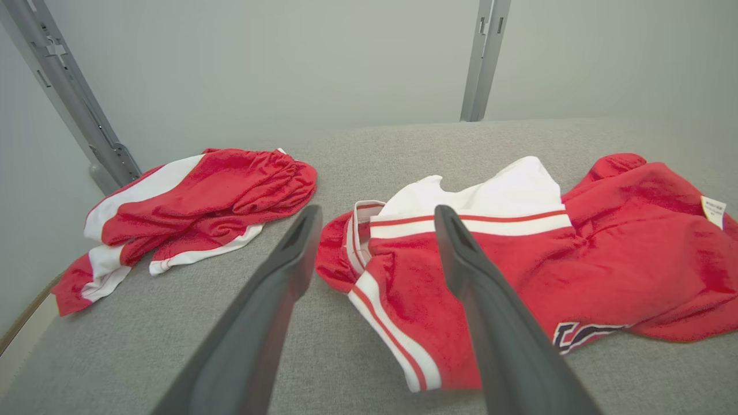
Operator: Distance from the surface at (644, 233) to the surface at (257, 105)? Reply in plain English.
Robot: A string stretched from the surface at (257, 105) to the surface at (644, 233) would measure 778 mm.
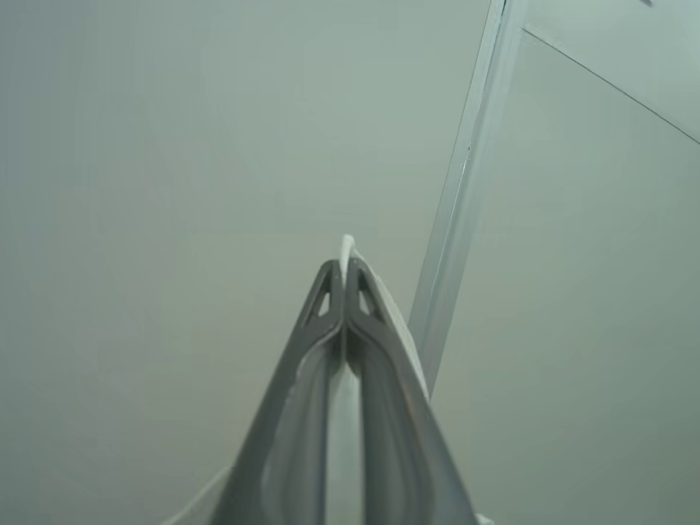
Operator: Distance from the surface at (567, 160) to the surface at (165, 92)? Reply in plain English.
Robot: A string stretched from the surface at (165, 92) to the surface at (567, 160) would measure 568 mm.
